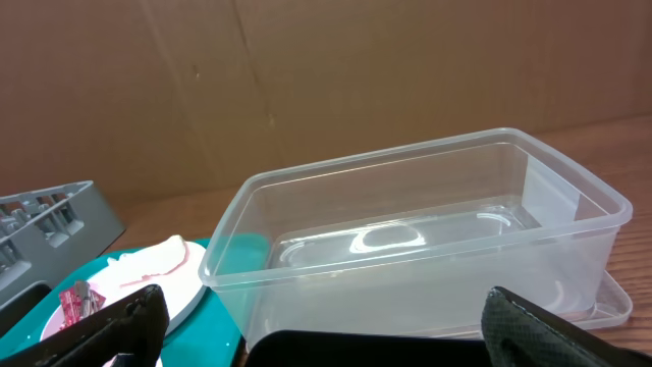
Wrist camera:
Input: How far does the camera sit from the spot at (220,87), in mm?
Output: about 582 millimetres
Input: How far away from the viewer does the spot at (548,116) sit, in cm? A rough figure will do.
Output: about 57 centimetres
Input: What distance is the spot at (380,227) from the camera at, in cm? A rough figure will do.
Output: about 43 centimetres
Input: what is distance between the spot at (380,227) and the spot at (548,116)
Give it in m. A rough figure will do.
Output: about 0.39 metres
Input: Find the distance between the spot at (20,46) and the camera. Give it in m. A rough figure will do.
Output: about 0.57 metres
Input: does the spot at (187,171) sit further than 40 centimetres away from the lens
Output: yep
